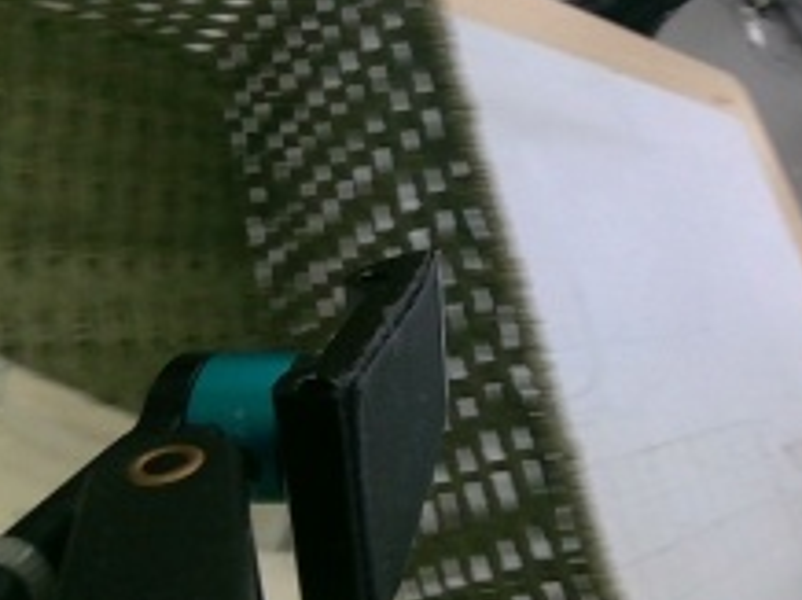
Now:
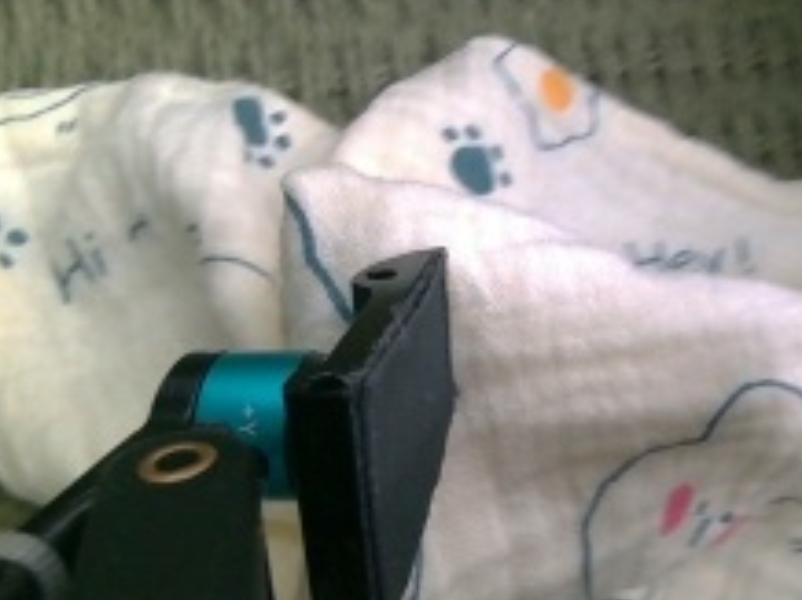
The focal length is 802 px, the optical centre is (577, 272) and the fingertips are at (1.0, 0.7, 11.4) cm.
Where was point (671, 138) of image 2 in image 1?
[87, 406]
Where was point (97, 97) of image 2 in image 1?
out of view
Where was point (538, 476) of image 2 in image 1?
out of view
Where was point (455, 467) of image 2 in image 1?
out of view
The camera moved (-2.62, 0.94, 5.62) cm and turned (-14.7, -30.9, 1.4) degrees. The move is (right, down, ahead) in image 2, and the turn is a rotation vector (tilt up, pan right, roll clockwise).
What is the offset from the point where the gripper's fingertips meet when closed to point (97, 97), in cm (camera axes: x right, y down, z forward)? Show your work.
Same point in image 1: out of view, so can't triangulate
Depth by eye ≈ 15.9 cm
Right of the camera = (x - centre x) * depth / focal length = (97 - 577) * 15.9 / 802 = -9.5 cm
Down from the camera = (y - centre y) * depth / focal length = (97 - 272) * 15.9 / 802 = -3.5 cm
Offset = (right, down, depth) - fingertips = (-9.5, -3.5, 15.9) - (1.0, 0.7, 11.4) = (-10.5, -4.2, 4.5) cm
Is that point where the fingertips would close? no
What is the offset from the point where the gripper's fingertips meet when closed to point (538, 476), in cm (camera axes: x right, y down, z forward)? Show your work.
Same point in image 1: out of view, so can't triangulate
Depth by eye ≈ 14.1 cm
Right of the camera = (x - centre x) * depth / focal length = (538 - 577) * 14.1 / 802 = -0.7 cm
Down from the camera = (y - centre y) * depth / focal length = (476 - 272) * 14.1 / 802 = 3.6 cm
Offset = (right, down, depth) - fingertips = (-0.7, 3.6, 14.1) - (1.0, 0.7, 11.4) = (-1.7, 2.9, 2.7) cm
Is that point where the fingertips would close? no
